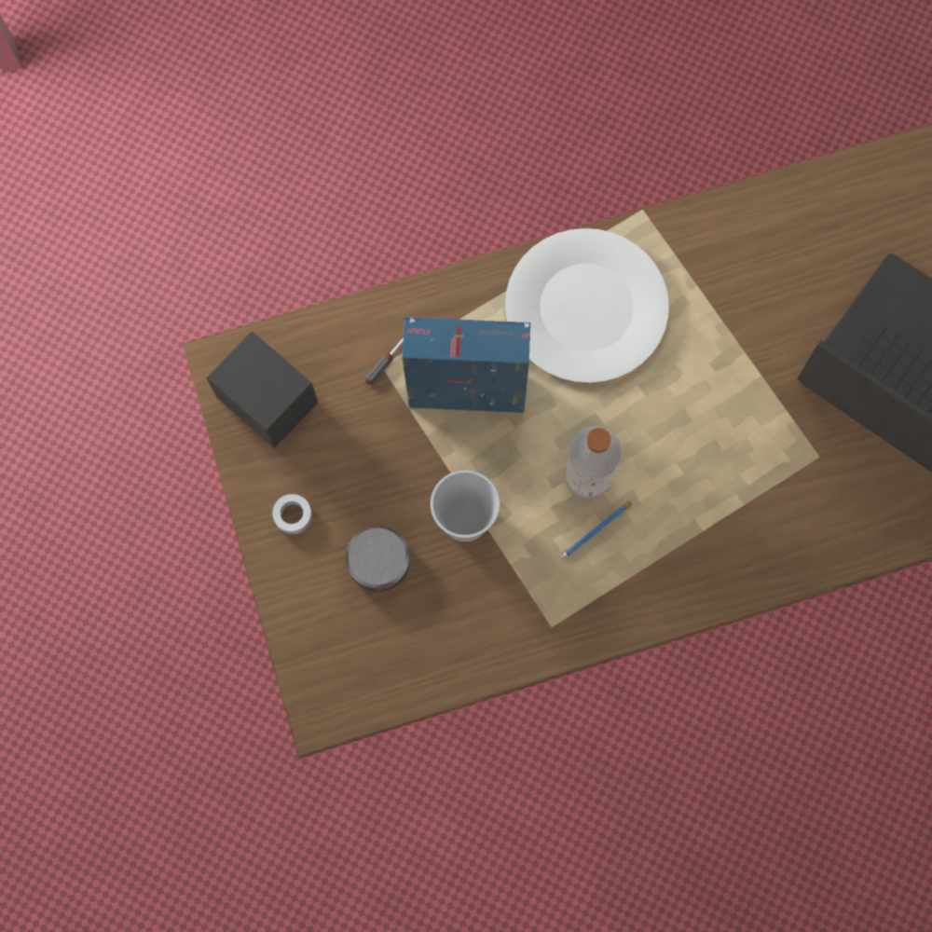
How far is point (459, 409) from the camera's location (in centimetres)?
219.2

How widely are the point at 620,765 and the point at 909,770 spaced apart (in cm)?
49.9

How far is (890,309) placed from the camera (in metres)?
2.217

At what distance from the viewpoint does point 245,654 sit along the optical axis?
9.162ft

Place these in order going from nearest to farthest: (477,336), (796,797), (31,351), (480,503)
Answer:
1. (477,336)
2. (480,503)
3. (796,797)
4. (31,351)

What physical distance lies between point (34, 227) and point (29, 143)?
177 mm

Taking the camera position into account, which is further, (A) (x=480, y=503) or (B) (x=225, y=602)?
(B) (x=225, y=602)

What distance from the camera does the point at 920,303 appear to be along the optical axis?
2.219 m

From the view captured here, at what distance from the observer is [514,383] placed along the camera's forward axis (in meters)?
2.066

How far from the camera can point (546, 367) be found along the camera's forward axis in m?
2.195

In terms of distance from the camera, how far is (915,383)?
7.182 feet

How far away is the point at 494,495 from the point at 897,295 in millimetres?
647

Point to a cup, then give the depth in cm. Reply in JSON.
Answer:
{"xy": [464, 504], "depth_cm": 215.7}

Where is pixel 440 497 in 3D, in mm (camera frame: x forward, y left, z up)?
(2104, 34, -41)

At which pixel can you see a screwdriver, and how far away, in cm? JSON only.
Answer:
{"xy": [381, 365], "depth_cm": 219.8}

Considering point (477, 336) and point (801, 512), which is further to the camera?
point (801, 512)

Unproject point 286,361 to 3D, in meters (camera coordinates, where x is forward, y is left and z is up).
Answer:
(2.122, 0.240, 0.140)

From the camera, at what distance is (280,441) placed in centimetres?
218.4

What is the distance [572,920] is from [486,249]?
1.224 m
